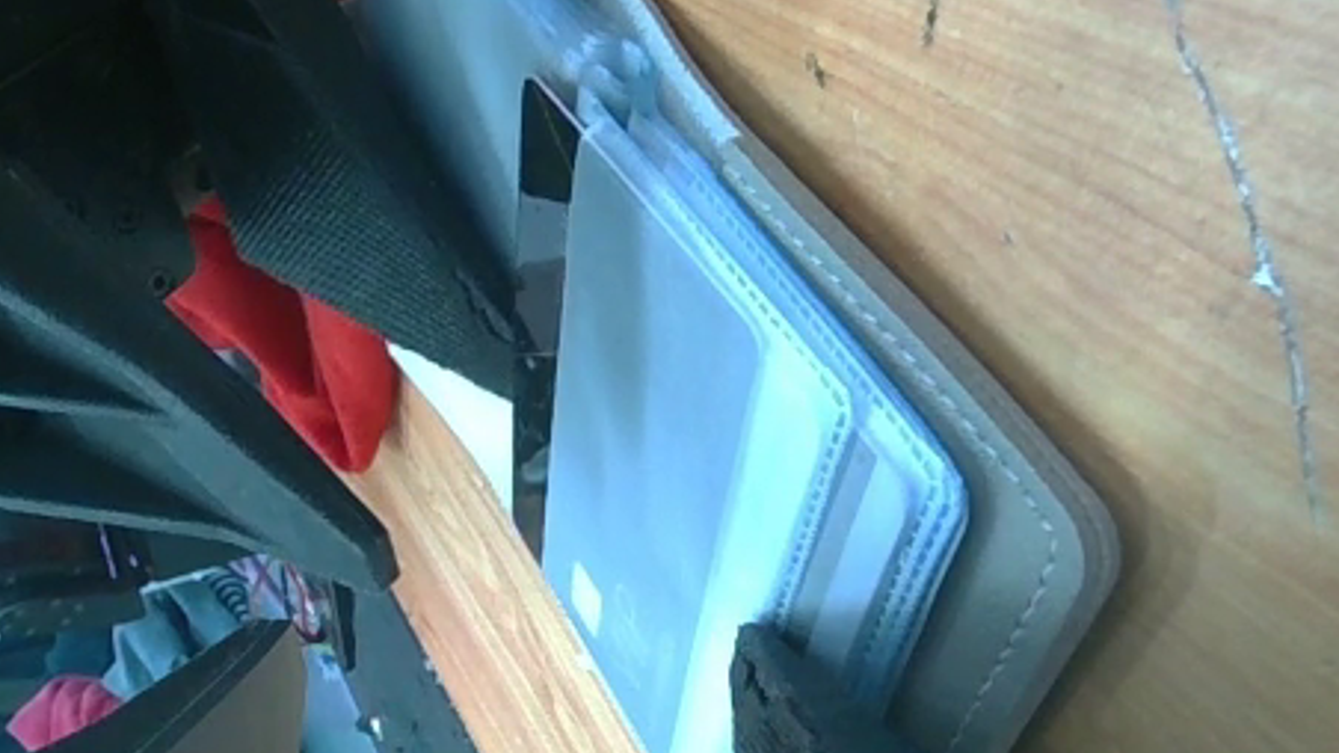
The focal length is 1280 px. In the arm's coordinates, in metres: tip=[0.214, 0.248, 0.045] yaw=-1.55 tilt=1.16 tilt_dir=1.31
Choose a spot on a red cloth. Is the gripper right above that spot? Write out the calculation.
Red cloth: pixel (321, 357)
Going straight down, the gripper lands at: (693, 592)
Gap right in the image ≈ -0.169 m
Gap up in the image ≈ -0.051 m (measured parallel to the ground, though from here the point appears above the landing spot)
Image right, in the arm's axes = (cos(yaw), sin(yaw)) = (cos(-1.55), sin(-1.55)) = (0.021, -1.000)
Image up, in the arm's axes = (-sin(yaw), cos(yaw)) = (1.000, 0.021)
Move = gap right × image right + gap up × image up = -0.169 × (0.021, -1.000) + (-0.051) × (1.000, 0.021) = (-0.055, 0.168) m
New position = tip + move = (0.214, 0.248) + (-0.055, 0.168) = (0.159, 0.416) m
Length of the move = √((-0.055)² + 0.168²) = 0.177 m
Lined up (within 0.02 m)? 0.177 ≥ 0.02, so no
